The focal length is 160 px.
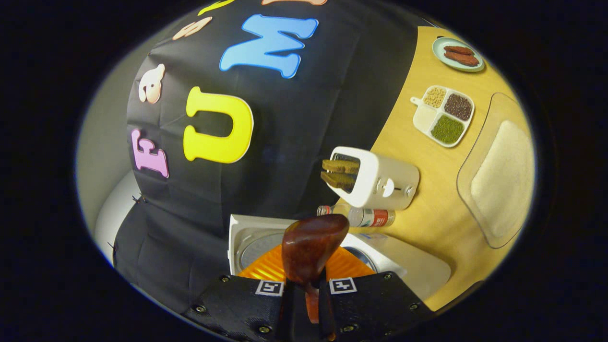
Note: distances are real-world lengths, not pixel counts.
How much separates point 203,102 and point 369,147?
2.154 ft

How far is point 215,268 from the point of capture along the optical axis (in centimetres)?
71.3

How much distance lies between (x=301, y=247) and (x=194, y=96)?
633 millimetres

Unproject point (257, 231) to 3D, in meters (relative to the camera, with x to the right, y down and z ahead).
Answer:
(-0.085, 0.125, 0.251)

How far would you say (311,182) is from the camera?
2.054ft

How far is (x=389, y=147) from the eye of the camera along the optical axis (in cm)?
43.1

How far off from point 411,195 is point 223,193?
2.279 feet

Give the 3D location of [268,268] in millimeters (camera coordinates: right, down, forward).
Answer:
(-24, 74, 81)

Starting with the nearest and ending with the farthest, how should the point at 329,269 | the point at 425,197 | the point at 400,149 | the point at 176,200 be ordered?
the point at 329,269, the point at 425,197, the point at 400,149, the point at 176,200

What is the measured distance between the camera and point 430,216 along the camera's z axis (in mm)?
243

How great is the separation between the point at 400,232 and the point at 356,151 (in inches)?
10.34

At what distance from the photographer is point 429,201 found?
10.15 inches

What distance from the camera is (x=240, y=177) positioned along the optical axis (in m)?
0.587

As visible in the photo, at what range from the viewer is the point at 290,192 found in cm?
64.4

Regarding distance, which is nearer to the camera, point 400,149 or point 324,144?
point 400,149

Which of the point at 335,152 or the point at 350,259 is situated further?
the point at 335,152

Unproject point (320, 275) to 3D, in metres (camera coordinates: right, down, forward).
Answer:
(0.010, 0.073, 0.075)

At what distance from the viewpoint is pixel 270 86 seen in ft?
1.382

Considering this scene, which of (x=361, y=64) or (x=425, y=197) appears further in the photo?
(x=361, y=64)

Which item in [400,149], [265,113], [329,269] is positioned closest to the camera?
[329,269]

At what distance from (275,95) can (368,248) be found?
1.726 ft

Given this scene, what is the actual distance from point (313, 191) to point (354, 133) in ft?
1.050

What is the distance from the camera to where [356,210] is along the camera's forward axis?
304 mm
